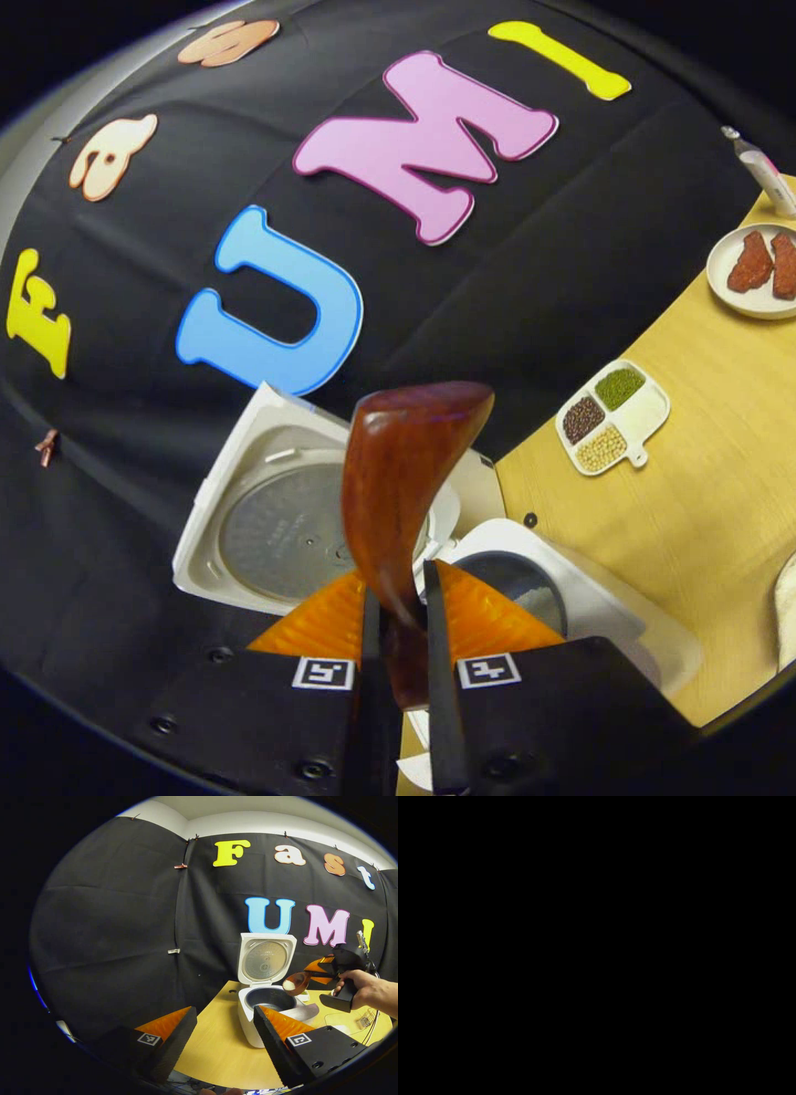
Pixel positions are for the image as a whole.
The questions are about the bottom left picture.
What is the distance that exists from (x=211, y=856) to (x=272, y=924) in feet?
2.43

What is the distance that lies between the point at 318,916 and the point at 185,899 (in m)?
0.94

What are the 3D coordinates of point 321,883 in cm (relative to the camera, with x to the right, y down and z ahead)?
(77.7, -49.6, 49.6)

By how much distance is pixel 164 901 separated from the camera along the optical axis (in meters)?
0.82

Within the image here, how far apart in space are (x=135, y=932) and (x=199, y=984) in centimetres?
66.2

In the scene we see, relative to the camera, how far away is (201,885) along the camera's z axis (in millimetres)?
868

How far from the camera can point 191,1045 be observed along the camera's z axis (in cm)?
34.2

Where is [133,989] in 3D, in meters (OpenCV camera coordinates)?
(-0.392, 0.274, 0.658)

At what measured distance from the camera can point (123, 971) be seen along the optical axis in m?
0.62

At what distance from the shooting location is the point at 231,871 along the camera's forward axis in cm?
76.7

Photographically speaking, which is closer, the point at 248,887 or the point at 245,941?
the point at 245,941

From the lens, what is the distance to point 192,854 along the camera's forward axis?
2.804 ft

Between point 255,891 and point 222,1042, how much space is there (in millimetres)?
928

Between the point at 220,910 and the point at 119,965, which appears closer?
the point at 119,965

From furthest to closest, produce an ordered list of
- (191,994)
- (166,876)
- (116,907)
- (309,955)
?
1. (191,994)
2. (166,876)
3. (309,955)
4. (116,907)

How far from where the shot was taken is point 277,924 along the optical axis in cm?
71.5

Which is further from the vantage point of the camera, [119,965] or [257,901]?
[257,901]

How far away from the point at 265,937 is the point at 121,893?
0.72 meters

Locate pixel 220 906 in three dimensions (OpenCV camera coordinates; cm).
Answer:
(13.7, -29.9, 85.3)

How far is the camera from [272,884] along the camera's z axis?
0.67 metres

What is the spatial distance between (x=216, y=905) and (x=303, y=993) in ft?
2.86

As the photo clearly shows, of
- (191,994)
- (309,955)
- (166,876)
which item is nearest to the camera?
(309,955)

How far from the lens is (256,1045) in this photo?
27.6cm
